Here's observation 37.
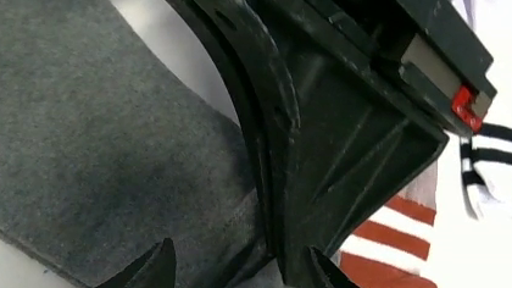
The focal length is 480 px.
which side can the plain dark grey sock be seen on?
left
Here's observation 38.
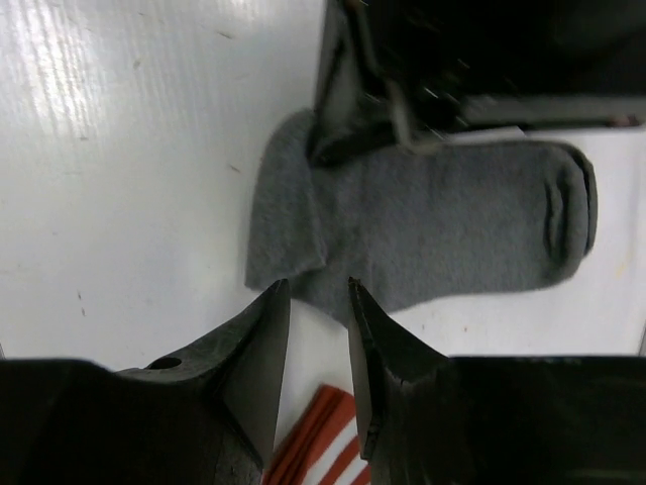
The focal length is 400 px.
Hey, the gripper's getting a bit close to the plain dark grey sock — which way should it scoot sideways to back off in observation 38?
left
